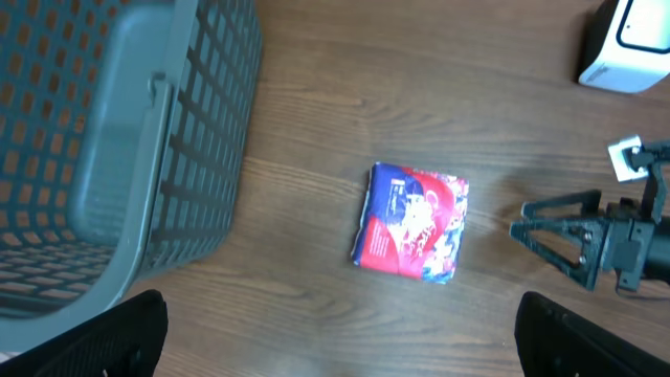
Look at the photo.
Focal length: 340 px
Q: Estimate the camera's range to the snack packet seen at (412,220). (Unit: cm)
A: Its depth is about 40.9 centimetres.
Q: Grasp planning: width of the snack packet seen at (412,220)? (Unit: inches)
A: 4.8 inches wide.
